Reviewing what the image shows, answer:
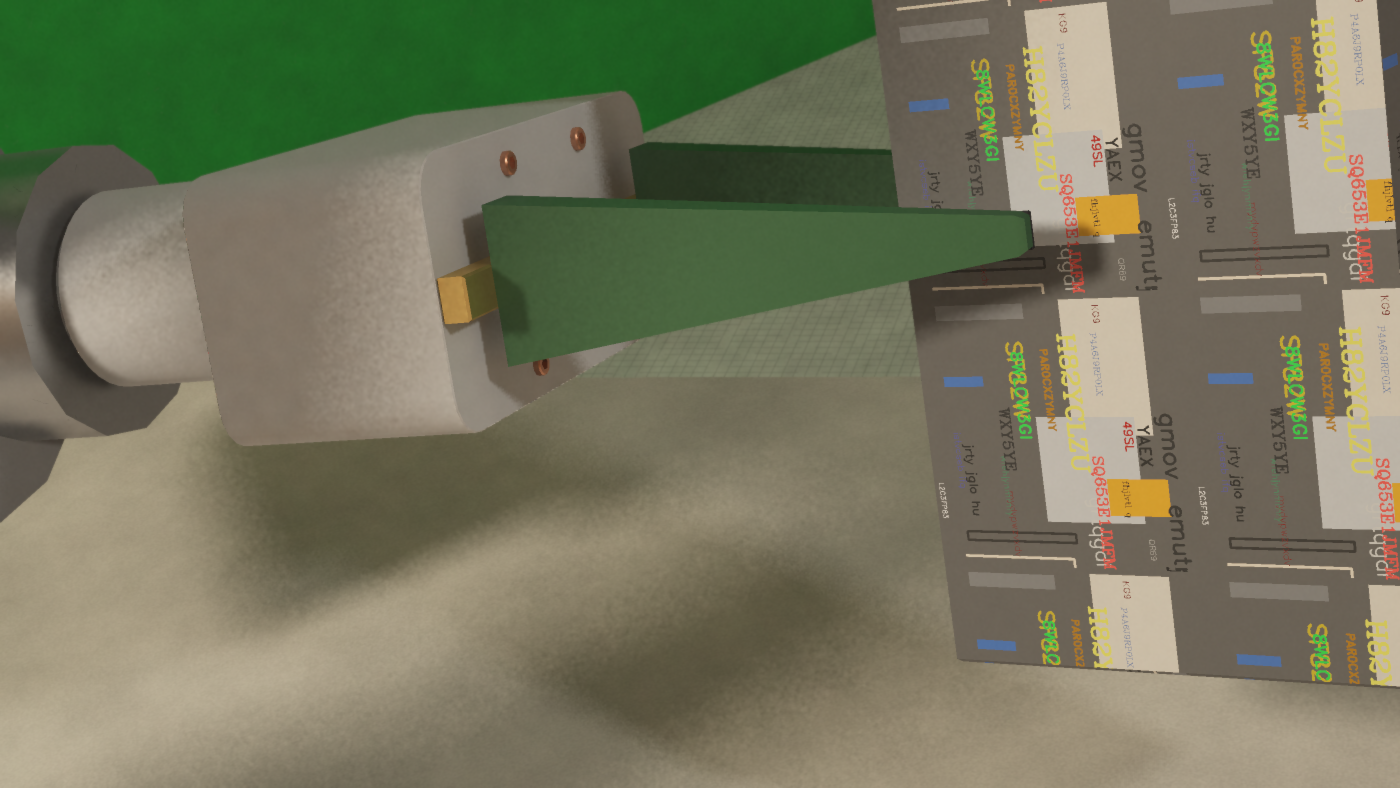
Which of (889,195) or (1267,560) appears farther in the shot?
(889,195)

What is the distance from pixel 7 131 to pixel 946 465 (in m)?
2.156

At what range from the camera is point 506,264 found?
43.3cm

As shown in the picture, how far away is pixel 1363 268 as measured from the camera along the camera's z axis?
39.0 centimetres

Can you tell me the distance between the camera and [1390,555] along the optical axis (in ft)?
1.313

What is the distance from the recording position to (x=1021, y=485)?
1.431ft

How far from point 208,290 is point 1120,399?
0.574ft

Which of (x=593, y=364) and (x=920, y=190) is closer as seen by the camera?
(x=920, y=190)

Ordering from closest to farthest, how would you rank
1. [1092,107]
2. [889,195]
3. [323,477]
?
[1092,107] < [889,195] < [323,477]

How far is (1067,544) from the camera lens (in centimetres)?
43.4

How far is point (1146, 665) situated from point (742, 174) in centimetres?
13.6

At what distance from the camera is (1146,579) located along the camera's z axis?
0.427m

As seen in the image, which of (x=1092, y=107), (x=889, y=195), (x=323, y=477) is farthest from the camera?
(x=323, y=477)

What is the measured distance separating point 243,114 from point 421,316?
220.5cm

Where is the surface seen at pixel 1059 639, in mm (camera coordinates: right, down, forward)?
(69, 47, 440)

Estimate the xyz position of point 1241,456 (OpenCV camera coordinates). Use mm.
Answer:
(97, 11, 410)

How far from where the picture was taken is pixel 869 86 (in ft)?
9.361

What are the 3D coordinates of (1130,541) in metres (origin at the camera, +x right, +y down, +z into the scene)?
(0.080, 0.027, 0.427)

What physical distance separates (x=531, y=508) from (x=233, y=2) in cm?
199.1

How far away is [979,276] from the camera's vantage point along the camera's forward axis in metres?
0.430

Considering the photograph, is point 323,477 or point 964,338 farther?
point 323,477

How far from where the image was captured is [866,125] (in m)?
2.758

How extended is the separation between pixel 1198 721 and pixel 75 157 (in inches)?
10.97
